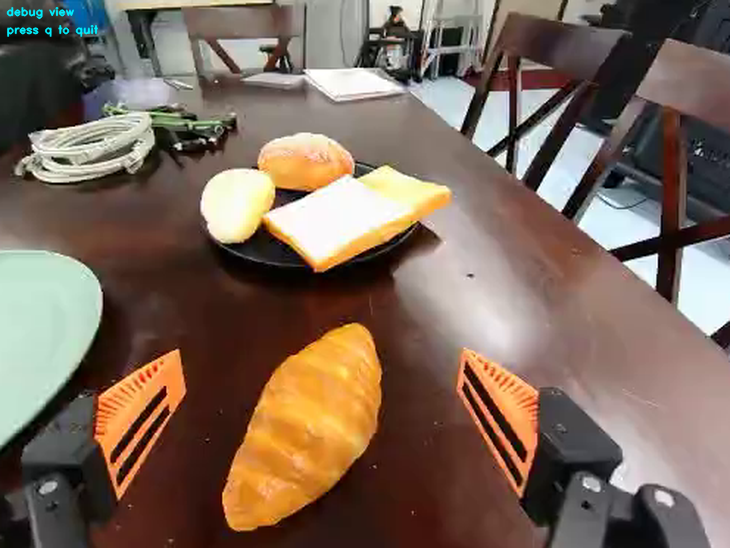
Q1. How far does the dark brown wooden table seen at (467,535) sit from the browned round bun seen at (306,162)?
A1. Close to 360 mm.

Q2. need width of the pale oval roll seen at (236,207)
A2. Just about 73 mm.

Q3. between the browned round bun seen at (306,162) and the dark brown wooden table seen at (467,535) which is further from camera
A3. The browned round bun is more distant.

